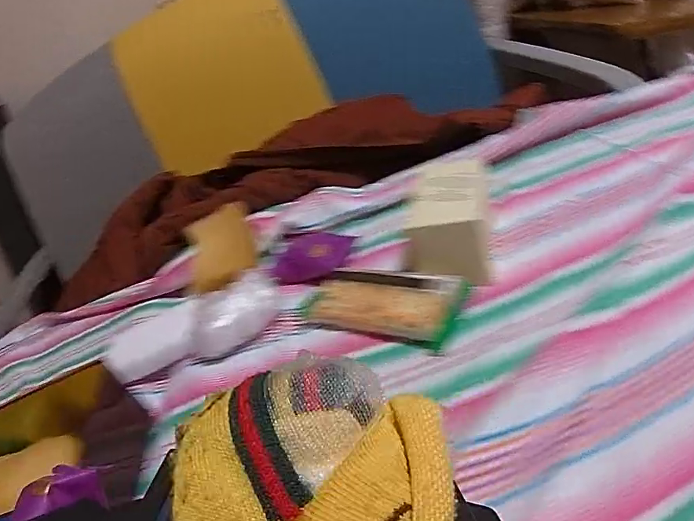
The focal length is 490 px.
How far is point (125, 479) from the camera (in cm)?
26.6
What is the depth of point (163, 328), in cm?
37.4
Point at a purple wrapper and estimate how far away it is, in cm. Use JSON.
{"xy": [310, 255], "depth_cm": 36.3}
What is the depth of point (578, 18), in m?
0.734
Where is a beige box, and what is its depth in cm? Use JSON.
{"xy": [450, 209], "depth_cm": 28.9}
